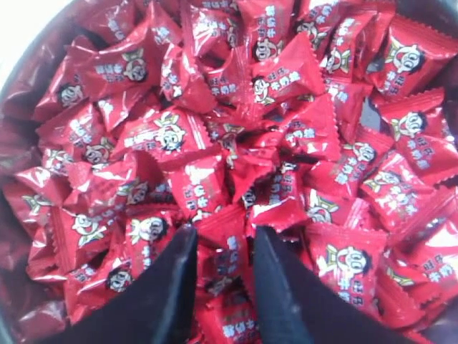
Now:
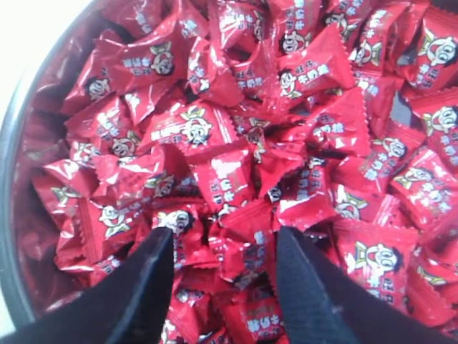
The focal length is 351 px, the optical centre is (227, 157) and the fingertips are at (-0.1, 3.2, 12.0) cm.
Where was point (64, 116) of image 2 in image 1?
[35, 123]
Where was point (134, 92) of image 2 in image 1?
[107, 99]
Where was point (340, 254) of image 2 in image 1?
[312, 257]
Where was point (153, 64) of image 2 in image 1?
[125, 71]
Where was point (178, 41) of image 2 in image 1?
[151, 47]
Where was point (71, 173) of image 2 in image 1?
[42, 181]
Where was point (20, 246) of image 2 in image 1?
out of view
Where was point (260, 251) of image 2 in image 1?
[233, 257]
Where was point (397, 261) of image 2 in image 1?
[366, 264]
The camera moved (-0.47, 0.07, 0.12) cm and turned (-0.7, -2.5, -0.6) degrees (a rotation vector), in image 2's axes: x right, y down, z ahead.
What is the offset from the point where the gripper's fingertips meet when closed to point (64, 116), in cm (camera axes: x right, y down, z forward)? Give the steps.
In image 1: (35, 123)
Lens distortion: small
With the camera's turn undone = (35, 123) rotated by (0.7, 2.5, 0.6) degrees = (55, 118)
Shift in x = 55 - 64 = -9 px, too small to triangulate
Depth by eye ≈ 18.5 cm
Right of the camera = (x - centre x) × depth / focal length = (64 - 227) × 18.5 / 351 = -8.6 cm
Down from the camera = (y - centre y) × depth / focal length = (116 - 157) × 18.5 / 351 = -2.2 cm
Offset = (right, down, depth) - fingertips = (-8.6, -2.2, 18.5) - (-0.1, 3.2, 12.0) = (-8.5, -5.4, 6.5) cm
Between the fingers? no
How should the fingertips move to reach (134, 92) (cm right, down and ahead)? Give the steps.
In image 1: (107, 99)
Lens distortion: small, but the shift is too small to rely on once the turn is undone
Depth by eye ≈ 17.4 cm
Right of the camera = (x - centre x) × depth / focal length = (134 - 227) × 17.4 / 351 = -4.6 cm
Down from the camera = (y - centre y) × depth / focal length = (92 - 157) × 17.4 / 351 = -3.2 cm
Offset = (right, down, depth) - fingertips = (-4.6, -3.2, 17.4) - (-0.1, 3.2, 12.0) = (-4.5, -6.4, 5.4) cm
Between the fingers? no
